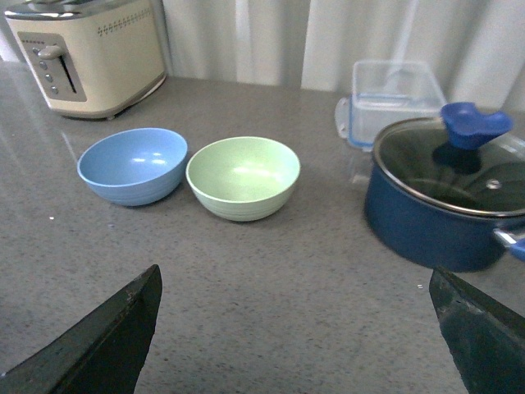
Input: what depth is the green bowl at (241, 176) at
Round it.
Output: 44 cm.
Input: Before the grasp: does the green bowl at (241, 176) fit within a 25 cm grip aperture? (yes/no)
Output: Yes.
